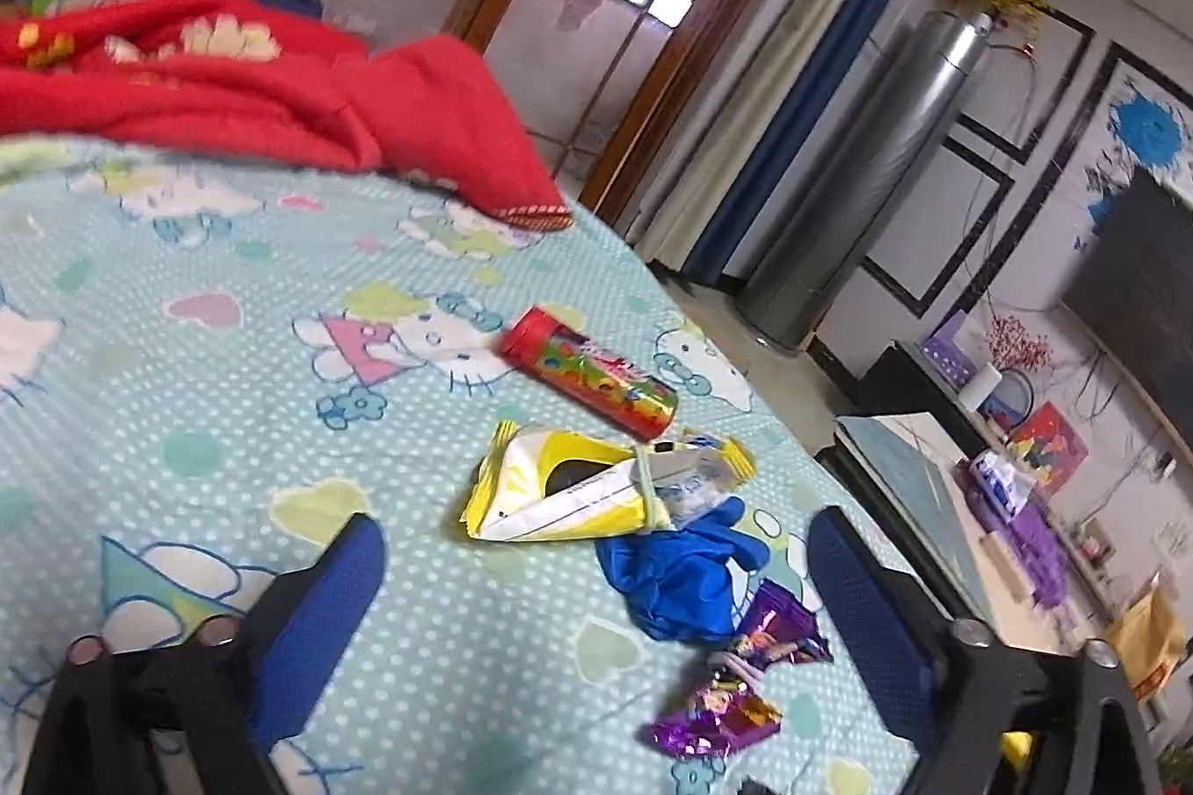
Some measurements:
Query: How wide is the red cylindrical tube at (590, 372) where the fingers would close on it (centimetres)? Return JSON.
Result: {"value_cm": 3.1}
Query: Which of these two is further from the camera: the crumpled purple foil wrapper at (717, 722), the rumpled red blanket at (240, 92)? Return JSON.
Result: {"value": "rumpled red blanket"}
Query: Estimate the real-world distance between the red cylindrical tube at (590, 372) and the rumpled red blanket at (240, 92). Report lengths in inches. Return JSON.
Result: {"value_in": 12.2}
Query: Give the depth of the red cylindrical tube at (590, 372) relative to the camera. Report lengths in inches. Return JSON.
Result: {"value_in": 10.6}
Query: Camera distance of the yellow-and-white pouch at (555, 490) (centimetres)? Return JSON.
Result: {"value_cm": 19.7}
